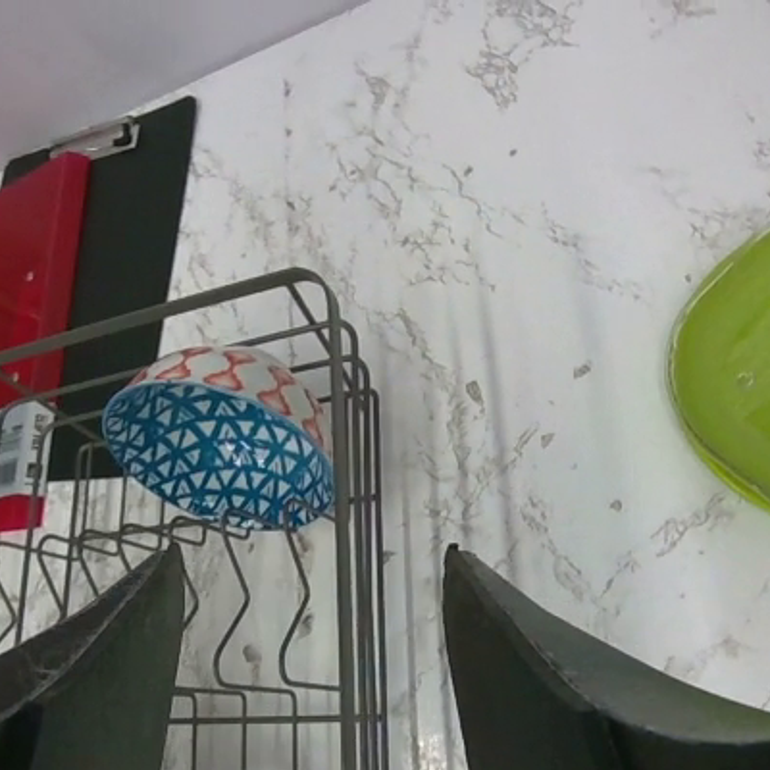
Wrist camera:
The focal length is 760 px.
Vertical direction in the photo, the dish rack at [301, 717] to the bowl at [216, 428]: up.
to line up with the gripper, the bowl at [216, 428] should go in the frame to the right.
